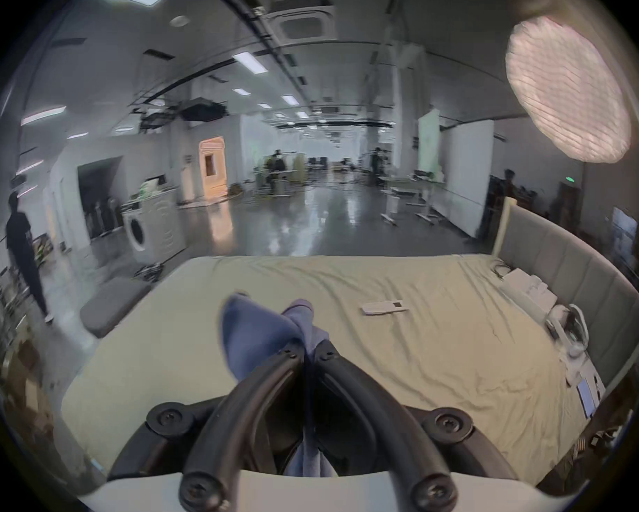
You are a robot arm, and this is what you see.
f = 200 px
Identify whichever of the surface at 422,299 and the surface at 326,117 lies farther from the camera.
surface at 326,117
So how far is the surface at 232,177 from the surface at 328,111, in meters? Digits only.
4.05
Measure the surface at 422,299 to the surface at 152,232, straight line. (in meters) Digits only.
2.57
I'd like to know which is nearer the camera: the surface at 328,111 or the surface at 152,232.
surface at 152,232
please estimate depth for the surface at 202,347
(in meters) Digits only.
0.50
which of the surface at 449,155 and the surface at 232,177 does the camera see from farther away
surface at 232,177
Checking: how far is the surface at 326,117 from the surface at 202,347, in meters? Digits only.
7.39
